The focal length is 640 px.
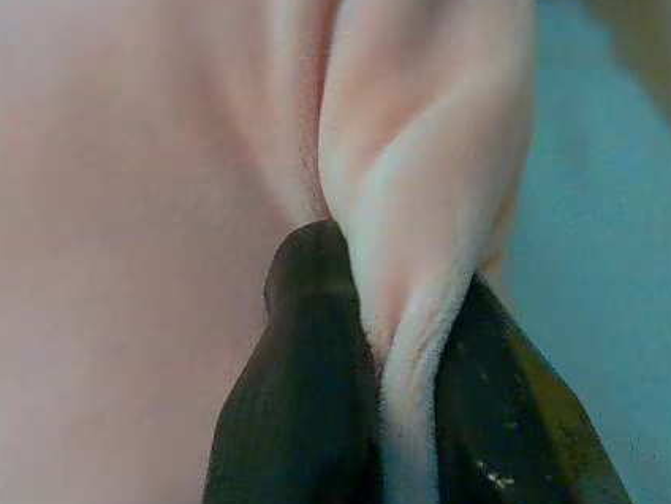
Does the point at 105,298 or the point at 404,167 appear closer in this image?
the point at 404,167

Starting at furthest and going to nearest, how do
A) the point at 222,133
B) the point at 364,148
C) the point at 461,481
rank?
the point at 222,133 > the point at 364,148 > the point at 461,481

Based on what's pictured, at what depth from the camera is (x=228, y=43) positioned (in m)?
0.108

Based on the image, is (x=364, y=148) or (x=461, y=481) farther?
(x=364, y=148)

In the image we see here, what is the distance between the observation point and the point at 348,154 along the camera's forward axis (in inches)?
3.49

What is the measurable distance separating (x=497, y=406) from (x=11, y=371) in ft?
0.255

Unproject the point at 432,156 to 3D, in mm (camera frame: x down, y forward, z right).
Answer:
(-12, 79, 12)

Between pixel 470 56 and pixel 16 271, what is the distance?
0.081m

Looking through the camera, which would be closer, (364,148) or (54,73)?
(364,148)

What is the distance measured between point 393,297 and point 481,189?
0.061ft

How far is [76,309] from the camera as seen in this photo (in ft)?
0.339

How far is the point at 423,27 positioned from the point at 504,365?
52 millimetres

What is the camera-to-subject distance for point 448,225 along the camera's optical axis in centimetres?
7.3

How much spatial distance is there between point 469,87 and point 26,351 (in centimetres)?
7.9

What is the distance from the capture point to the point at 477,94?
0.086 meters

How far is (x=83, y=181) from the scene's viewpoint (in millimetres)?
109

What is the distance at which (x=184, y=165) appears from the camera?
0.355 feet

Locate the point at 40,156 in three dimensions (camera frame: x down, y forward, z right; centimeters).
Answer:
(-1.7, 11.0, -5.1)

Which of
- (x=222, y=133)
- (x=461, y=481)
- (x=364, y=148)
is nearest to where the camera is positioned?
(x=461, y=481)

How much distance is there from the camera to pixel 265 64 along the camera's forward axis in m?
0.105

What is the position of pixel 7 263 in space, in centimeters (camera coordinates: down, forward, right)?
(0.2, 10.8, -5.5)

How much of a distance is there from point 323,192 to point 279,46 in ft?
0.090

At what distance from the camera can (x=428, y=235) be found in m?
0.072
